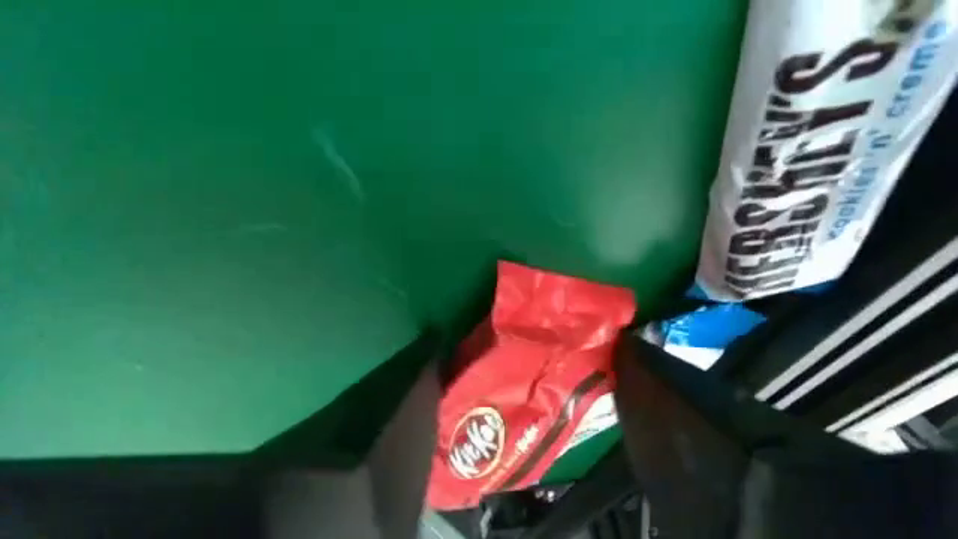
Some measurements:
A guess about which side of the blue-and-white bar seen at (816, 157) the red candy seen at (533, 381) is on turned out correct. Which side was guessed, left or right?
Left
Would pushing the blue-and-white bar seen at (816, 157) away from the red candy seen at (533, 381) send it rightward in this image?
Yes
